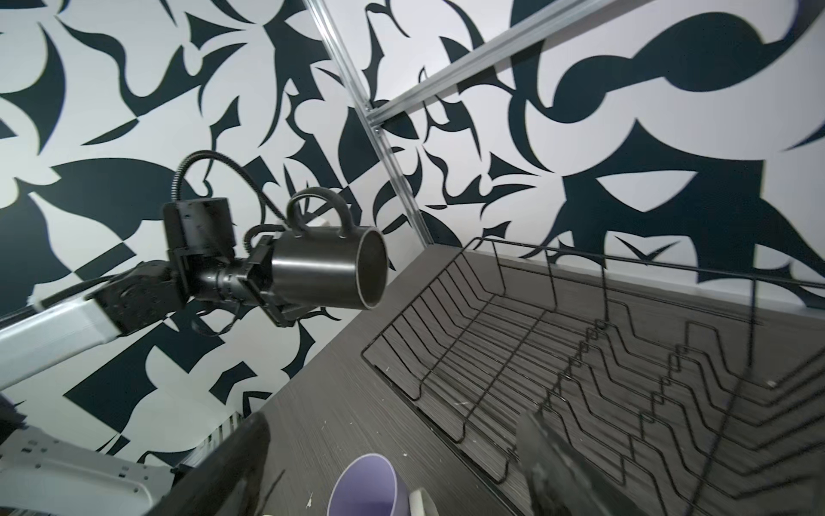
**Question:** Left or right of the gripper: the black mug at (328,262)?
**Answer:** Left

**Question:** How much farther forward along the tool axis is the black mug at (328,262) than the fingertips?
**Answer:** About 18.2 centimeters

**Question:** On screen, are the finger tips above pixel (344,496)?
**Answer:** Yes

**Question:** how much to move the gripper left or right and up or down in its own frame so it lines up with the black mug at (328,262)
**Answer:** Left 6.8 centimeters, then down 3.7 centimeters

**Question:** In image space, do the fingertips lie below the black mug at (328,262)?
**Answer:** Yes

